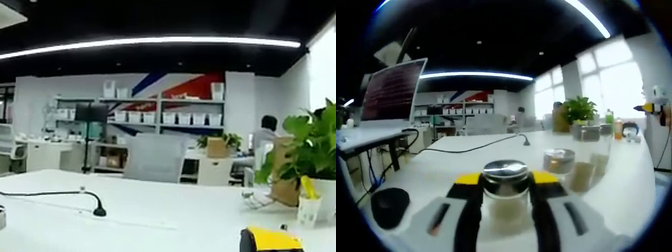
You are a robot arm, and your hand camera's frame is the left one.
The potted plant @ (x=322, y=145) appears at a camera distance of 0.58 meters.
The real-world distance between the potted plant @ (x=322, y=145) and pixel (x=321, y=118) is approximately 0.10 meters.
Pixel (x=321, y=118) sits 0.63 meters from the camera.
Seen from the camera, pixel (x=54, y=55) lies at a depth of 4.60 meters.
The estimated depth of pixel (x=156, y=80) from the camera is 5.39 meters.
